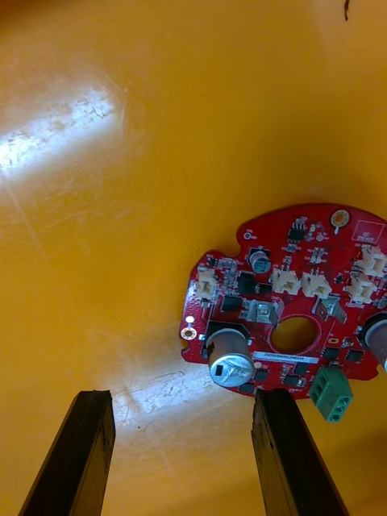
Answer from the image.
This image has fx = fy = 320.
For a 0.03 metres opening, is the silver cylinder component at (230,359) narrow enough? True or false?
Answer: true
Not the pixel distance, the real one: how far is the circuit board at (330,269) from the silver cylinder component at (230,359)? Roughly is fine. Tell me briefly.
Answer: Just about 0.05 metres.
